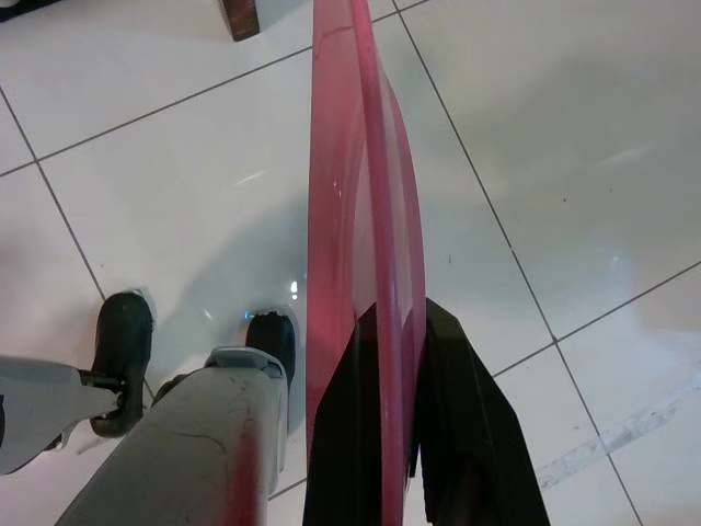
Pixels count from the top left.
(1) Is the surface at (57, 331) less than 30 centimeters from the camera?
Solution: no
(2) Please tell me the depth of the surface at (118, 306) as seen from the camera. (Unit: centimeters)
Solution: I'd say 60.0 centimeters.
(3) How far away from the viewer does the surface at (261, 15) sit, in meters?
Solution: That's 0.638 meters.
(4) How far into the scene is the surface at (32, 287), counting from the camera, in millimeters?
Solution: Close to 605 millimeters.
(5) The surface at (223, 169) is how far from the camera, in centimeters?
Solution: That's 63.0 centimeters.
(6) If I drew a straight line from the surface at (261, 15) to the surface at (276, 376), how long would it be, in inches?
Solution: Somewhere around 21.2 inches.
